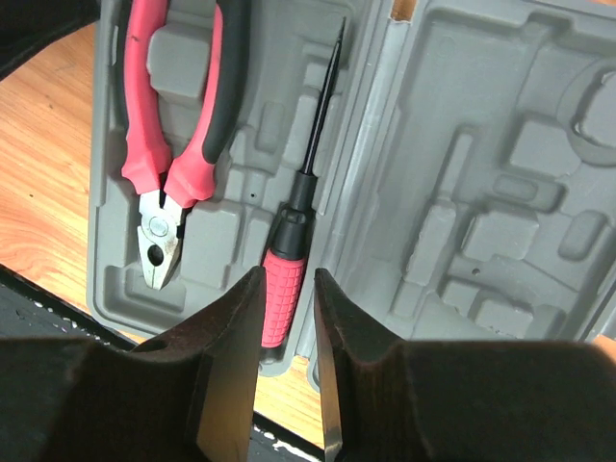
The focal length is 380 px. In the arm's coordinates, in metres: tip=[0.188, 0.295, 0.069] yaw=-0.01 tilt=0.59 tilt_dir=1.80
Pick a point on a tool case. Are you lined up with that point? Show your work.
Tool case: at (465, 202)
Going straight down, the gripper lands at: (303, 248)
Gap right in the image ~ 0.075 m
Gap up in the image ~ 0.024 m
Image right, in the arm's axes = (cos(yaw), sin(yaw)) = (cos(-0.01), sin(-0.01)) = (1.000, -0.010)
Image up, in the arm's axes = (-sin(yaw), cos(yaw)) = (0.010, 1.000)
Move = gap right * image right + gap up * image up = 0.075 * (1.000, -0.010) + 0.024 * (0.010, 1.000) = (0.075, 0.023) m
Target = tip + move = (0.188, 0.295) + (0.075, 0.023) = (0.263, 0.318) m
Length of the move = sqrt(0.075**2 + 0.023**2) = 0.078 m
Lined up (within 0.02 m)? 0.078 >= 0.02, so no
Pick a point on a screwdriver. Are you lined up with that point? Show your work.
Screwdriver: at (285, 257)
Going straight down, the gripper lands at: (303, 248)
Gap right in the image ~ -0.009 m
Gap up in the image ~ -0.004 m
Image right, in the arm's axes = (cos(yaw), sin(yaw)) = (cos(-0.01), sin(-0.01)) = (1.000, -0.010)
Image up, in the arm's axes = (-sin(yaw), cos(yaw)) = (0.010, 1.000)
Move = gap right * image right + gap up * image up = -0.009 * (1.000, -0.010) + (-0.004) * (0.010, 1.000) = (-0.009, -0.004) m
Target = tip + move = (0.188, 0.295) + (-0.009, -0.004) = (0.179, 0.291) m
Length of the move = sqrt((-0.009)**2 + (-0.004)**2) = 0.010 m
Lined up (within 0.02 m)? 0.010 < 0.02, so yes
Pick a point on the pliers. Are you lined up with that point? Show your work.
Pliers: at (191, 183)
Going straight down, the gripper lands at: (303, 248)
Gap right in the image ~ -0.053 m
Gap up in the image ~ 0.030 m
Image right, in the arm's axes = (cos(yaw), sin(yaw)) = (cos(-0.01), sin(-0.01)) = (1.000, -0.010)
Image up, in the arm's axes = (-sin(yaw), cos(yaw)) = (0.010, 1.000)
Move = gap right * image right + gap up * image up = -0.053 * (1.000, -0.010) + 0.030 * (0.010, 1.000) = (-0.053, 0.031) m
Target = tip + move = (0.188, 0.295) + (-0.053, 0.031) = (0.135, 0.326) m
Length of the move = sqrt((-0.053)**2 + 0.031**2) = 0.061 m
Lined up (within 0.02 m)? 0.061 >= 0.02, so no
